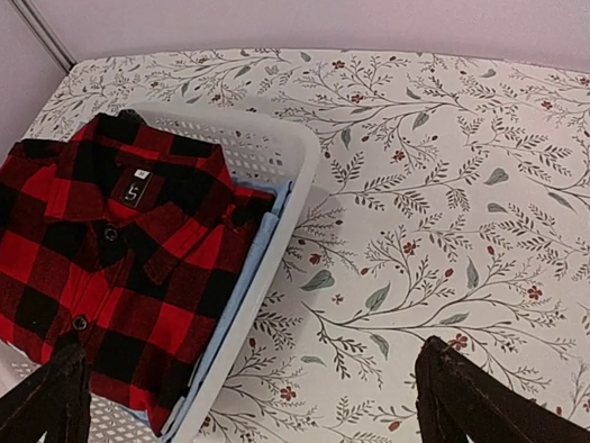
Robot, is the red-and-black check shirt seen at (132,282) under 37cm from your finger tips? yes
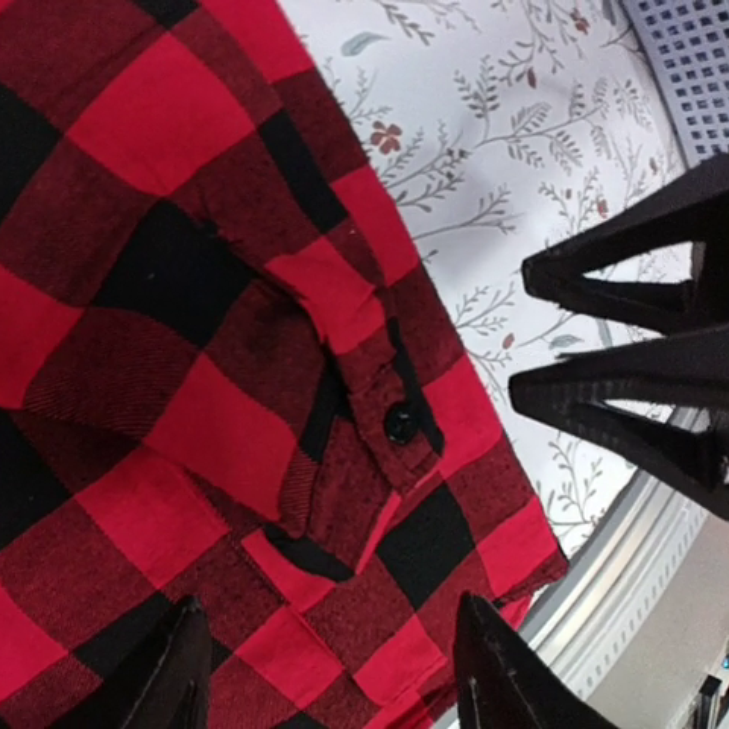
Robot, is the cloth seen at (151,378) under 4cm from your finger tips? no
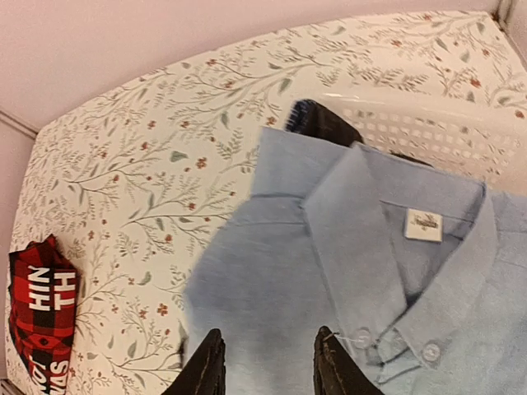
Robot, is the cloth seen at (44,280) under 50cm from your finger tips? yes
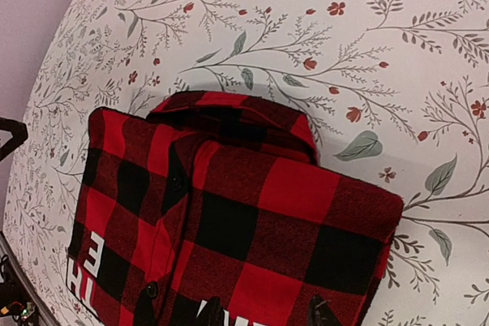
Robot, is the cloth seen at (208,199) under 6cm from your finger tips? no
